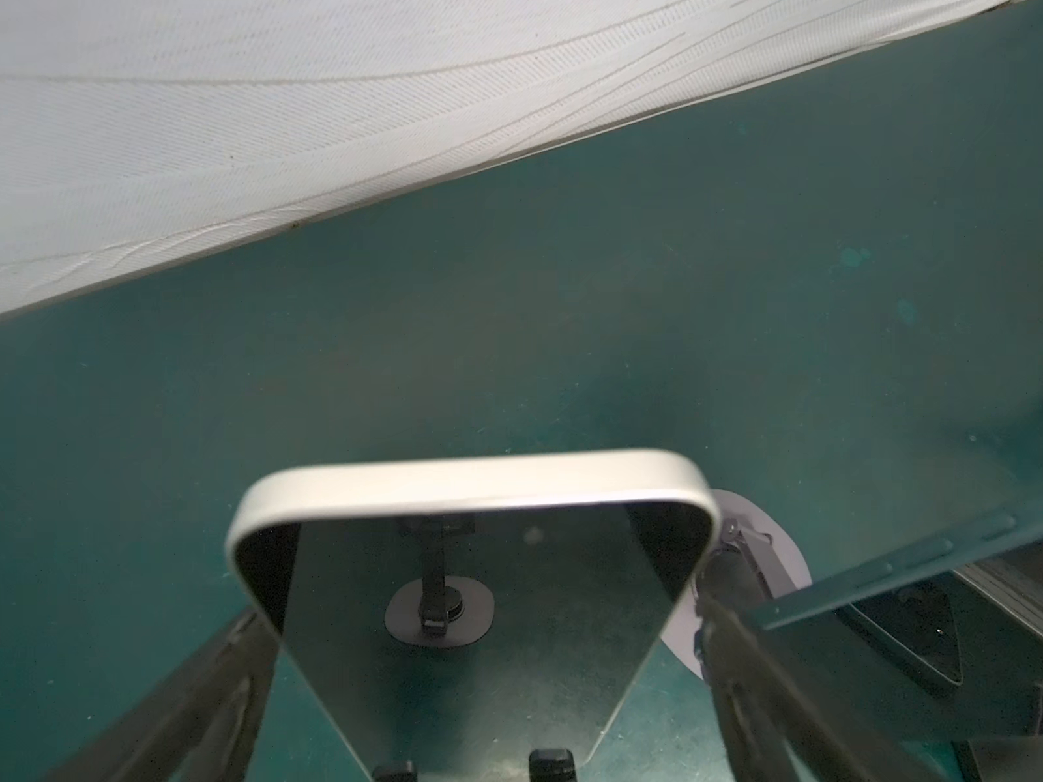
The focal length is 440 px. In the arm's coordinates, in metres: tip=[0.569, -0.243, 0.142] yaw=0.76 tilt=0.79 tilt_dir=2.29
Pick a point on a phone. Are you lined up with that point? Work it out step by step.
Phone: at (467, 609)
Spot straight below the gripper: (483, 627)
Gap right in the image ≈ -0.004 m
Gap up in the image ≈ 0.006 m
Image right, in the arm's axes = (cos(yaw), sin(yaw)) = (cos(0.76), sin(0.76)) = (0.725, 0.689)
Image up, in the arm's axes = (-sin(yaw), cos(yaw)) = (-0.689, 0.725)
Move = gap right × image right + gap up × image up = -0.004 × (0.725, 0.689) + 0.006 × (-0.689, 0.725) = (-0.007, 0.002) m
Goal = tip + move = (0.569, -0.243) + (-0.007, 0.002) = (0.562, -0.241) m
Distance to move = √((-0.007)² + 0.002²) = 0.007 m
Lined up (within 0.02 m)? 0.007 < 0.02, so yes
